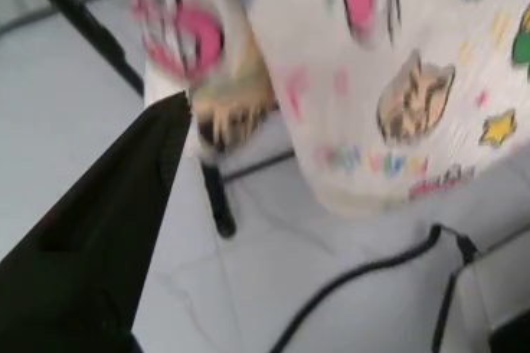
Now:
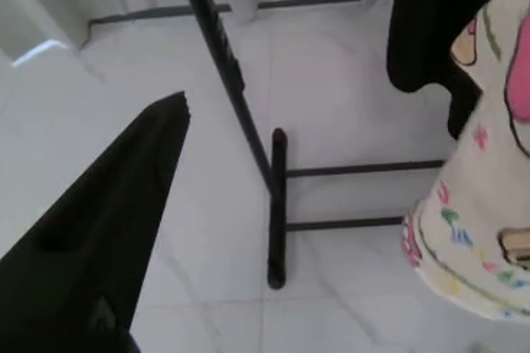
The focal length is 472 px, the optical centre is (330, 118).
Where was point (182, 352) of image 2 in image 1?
[158, 322]
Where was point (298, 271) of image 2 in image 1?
[245, 215]
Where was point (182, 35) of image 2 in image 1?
[64, 33]
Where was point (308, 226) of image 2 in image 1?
[241, 174]
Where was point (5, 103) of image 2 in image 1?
out of view
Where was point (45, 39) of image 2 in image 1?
out of view
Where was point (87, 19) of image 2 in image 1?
out of view
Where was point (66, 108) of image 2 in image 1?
out of view
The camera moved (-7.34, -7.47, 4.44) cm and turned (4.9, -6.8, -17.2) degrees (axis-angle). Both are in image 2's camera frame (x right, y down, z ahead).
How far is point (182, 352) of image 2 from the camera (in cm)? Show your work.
In image 1: (158, 322)
Lens distortion: small
Without the rotation = (158, 322) rotated by (-4.9, 6.8, 17.2) degrees = (156, 309)
Shift in y = 309 - 352 = -43 px
Pixels from centre = 309 - 118 = 191 px
Depth = (focal length · move down - pixels from centre · move ahead) / shift = (472 · (-7.47) - 191 · 4.44) / (-43) = (-3525.84 - 848.04) / (-43) = -4373.88 / (-43) = 101.7 cm
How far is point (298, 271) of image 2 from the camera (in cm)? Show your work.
In image 1: (245, 215)
Lens distortion: small
Without the rotation = (245, 215) rotated by (-4.9, 6.8, 17.2) degrees = (269, 234)
Shift in y = 234 - 271 = -37 px
Pixels from centre = 234 - 118 = 116 px
Depth = (focal length · move down - pixels from centre · move ahead) / shift = (472 · (-7.47) - 116 · 4.44) / (-37) = (-3525.84 - 515.04) / (-37) = -4040.88 / (-37) = 109.2 cm
